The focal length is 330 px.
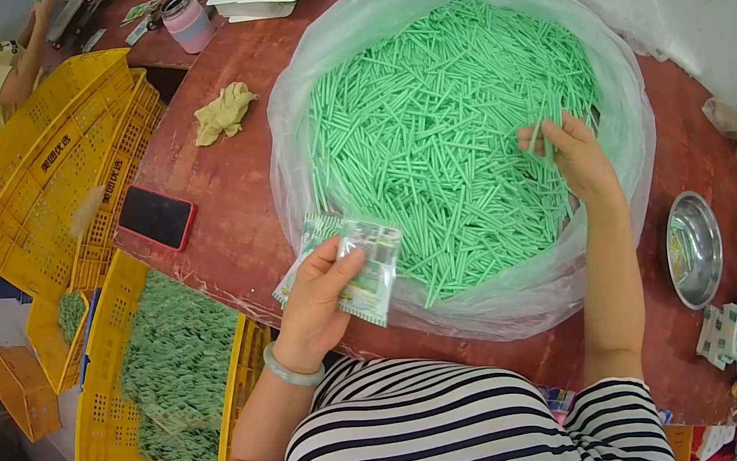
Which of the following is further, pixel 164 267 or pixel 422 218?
pixel 164 267

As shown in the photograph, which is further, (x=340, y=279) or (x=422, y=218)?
(x=422, y=218)

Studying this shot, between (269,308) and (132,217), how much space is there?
302mm

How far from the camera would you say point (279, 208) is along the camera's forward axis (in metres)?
0.41

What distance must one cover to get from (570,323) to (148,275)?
3.002 feet

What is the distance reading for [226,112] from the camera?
44.1 cm

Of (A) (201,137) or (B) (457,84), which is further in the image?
(A) (201,137)

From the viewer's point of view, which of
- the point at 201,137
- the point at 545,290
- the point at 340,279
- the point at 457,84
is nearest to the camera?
the point at 340,279

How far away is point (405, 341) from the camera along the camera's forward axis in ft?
1.33

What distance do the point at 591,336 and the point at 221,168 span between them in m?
0.57

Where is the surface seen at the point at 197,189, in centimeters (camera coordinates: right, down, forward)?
(-26.5, -6.5, 45.1)

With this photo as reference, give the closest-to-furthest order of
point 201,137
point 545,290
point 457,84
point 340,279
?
1. point 340,279
2. point 545,290
3. point 457,84
4. point 201,137

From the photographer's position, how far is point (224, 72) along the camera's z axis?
0.49 m

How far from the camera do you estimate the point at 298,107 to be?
38.0cm

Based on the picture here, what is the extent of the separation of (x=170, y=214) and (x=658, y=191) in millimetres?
834

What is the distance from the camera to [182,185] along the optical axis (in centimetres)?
45.6

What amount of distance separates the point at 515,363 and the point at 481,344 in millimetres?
60

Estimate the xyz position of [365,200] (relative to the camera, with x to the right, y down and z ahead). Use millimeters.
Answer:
(-4, -36, 390)

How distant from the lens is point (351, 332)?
409 mm

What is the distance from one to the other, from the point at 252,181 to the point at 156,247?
19.1cm

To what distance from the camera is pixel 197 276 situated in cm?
43.0

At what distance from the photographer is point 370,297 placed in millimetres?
304

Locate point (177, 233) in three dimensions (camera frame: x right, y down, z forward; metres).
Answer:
(-0.287, 0.000, 0.429)
